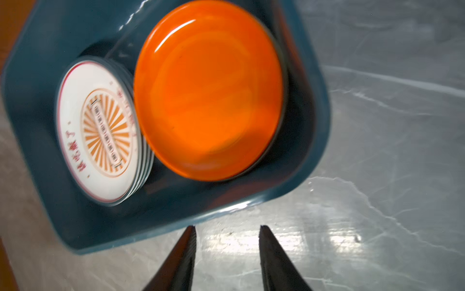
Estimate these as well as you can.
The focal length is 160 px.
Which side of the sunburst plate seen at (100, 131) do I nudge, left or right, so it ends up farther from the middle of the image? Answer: right
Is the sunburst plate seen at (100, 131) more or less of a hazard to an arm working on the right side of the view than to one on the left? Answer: less
